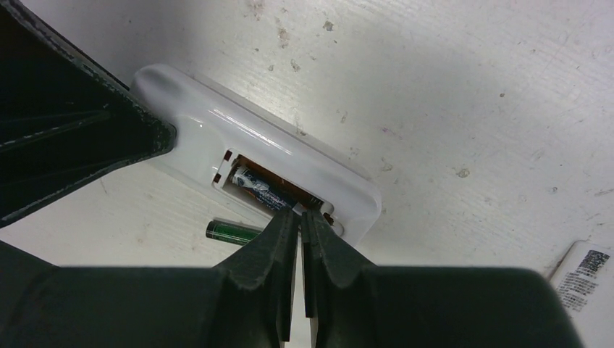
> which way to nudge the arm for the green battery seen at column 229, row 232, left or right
left
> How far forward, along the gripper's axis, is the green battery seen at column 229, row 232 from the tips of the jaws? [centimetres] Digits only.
0.8
